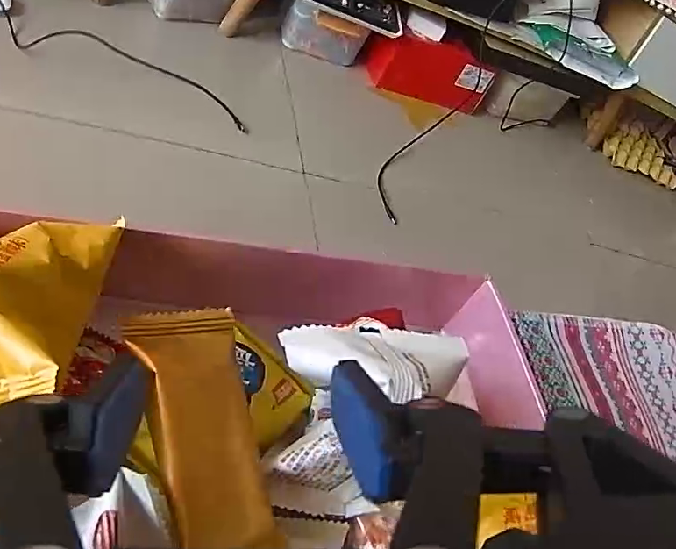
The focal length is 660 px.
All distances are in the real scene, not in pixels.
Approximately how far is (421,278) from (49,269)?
178 mm

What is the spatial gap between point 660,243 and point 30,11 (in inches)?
53.45

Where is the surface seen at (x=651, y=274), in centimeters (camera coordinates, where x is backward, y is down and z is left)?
(-126.3, 1.0, -66.4)

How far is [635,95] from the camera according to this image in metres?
1.285

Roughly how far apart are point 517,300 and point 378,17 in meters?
0.531

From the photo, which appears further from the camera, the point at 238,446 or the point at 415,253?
the point at 415,253

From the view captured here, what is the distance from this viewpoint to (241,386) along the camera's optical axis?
0.753 feet

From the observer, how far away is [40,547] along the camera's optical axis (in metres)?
0.061

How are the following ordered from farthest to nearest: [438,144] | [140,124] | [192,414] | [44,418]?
[438,144] > [140,124] > [192,414] > [44,418]

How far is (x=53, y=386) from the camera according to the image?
0.143 m

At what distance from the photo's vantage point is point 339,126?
1046 mm

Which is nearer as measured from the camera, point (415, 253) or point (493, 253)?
point (415, 253)

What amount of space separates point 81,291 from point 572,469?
17.0cm

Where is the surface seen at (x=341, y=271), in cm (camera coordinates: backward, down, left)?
(-29.3, -0.1, -0.2)

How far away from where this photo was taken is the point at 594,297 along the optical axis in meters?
1.105

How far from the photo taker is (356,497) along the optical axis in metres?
0.228

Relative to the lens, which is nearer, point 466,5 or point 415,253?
point 415,253

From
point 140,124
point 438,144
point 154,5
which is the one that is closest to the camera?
point 140,124

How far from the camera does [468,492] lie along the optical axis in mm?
81

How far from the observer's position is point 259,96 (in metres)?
1.005

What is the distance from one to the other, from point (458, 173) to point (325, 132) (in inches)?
10.11

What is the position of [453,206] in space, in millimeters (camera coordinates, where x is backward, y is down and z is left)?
(-1055, -108, -190)

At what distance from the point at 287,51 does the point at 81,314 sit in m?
1.006
